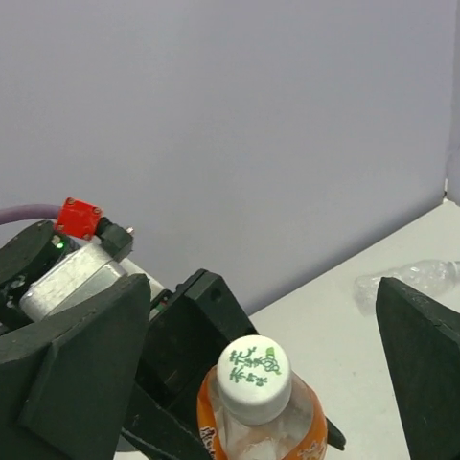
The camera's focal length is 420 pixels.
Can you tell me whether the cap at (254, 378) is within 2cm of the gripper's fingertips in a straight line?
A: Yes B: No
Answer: B: No
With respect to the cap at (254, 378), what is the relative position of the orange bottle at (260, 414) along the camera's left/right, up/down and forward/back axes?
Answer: 0.2cm right, 1.5cm down, 0.1cm forward.
